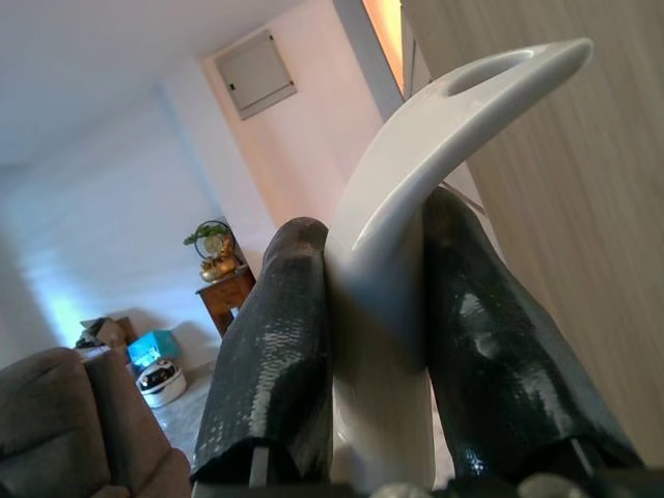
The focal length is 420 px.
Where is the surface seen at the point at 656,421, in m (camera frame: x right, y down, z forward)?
(0.717, 0.392, 0.916)

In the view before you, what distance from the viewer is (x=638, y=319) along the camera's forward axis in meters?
0.87

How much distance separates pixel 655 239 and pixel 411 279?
1.00 meters

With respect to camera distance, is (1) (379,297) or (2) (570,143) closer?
(1) (379,297)

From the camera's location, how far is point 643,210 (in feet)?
2.72

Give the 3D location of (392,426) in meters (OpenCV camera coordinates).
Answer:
(0.013, 0.037, 0.084)

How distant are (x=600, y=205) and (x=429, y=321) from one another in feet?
3.08

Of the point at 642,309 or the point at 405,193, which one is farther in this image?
the point at 642,309

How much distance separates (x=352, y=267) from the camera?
0.07m

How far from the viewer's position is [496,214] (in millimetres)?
881

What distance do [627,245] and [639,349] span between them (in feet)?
0.76

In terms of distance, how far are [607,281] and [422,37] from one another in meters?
0.64

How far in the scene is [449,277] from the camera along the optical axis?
64 millimetres

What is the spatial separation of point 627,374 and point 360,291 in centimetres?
108.7

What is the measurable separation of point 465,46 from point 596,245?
0.49m

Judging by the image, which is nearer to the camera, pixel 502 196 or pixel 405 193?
pixel 405 193

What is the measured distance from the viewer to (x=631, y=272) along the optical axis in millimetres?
856

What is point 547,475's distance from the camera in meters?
0.07

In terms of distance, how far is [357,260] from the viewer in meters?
0.07

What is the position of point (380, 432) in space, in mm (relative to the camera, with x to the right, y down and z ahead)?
(10, 38, 84)

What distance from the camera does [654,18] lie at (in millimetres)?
777
